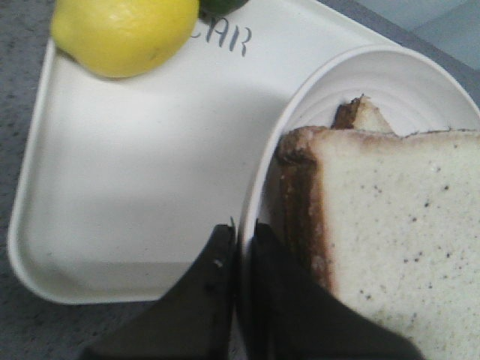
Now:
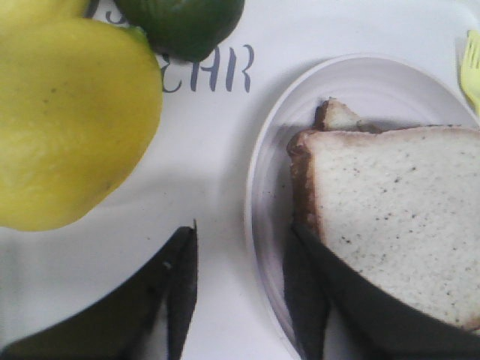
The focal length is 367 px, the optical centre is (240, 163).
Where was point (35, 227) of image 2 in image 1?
[106, 61]
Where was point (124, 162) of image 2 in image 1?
[171, 38]
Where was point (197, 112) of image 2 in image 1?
[207, 55]
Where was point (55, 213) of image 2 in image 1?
[123, 54]
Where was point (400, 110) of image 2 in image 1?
hidden
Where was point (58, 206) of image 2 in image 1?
[127, 49]
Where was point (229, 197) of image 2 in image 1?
[220, 117]
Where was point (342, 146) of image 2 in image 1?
moved
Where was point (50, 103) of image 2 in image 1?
out of view
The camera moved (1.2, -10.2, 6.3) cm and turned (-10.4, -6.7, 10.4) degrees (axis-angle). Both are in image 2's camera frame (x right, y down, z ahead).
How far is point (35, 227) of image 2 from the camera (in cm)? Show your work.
In image 1: (106, 61)
Lens distortion: small
With the camera's turn undone = (106, 61) rotated by (10.4, 6.7, -10.4) degrees = (124, 14)
Disparity in y = 14 − 227 = -213 px
Pixels from centre = 14 − 163 = -149 px
Depth = (focal length × move down − pixels from centre × move ahead) ÷ disparity = (367 × (-10.2) − (-149) × 6.3) ÷ (-213) = (-3743.4 − (-938.7)) ÷ (-213) = -2804.7 ÷ (-213) = 13.2 cm
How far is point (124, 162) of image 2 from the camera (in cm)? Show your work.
In image 1: (171, 38)
Lens distortion: small
With the camera's turn undone = (171, 38) rotated by (10.4, 6.7, -10.4) degrees = (182, -26)
Disparity in y = -26 − 162 = -188 px
Pixels from centre = -26 − 163 = -189 px
Depth = (focal length × move down − pixels from centre × move ahead) ÷ disparity = (367 × (-10.2) − (-189) × 6.3) ÷ (-188) = (-3743.4 − (-1190.7)) ÷ (-188) = -2552.7 ÷ (-188) = 13.6 cm
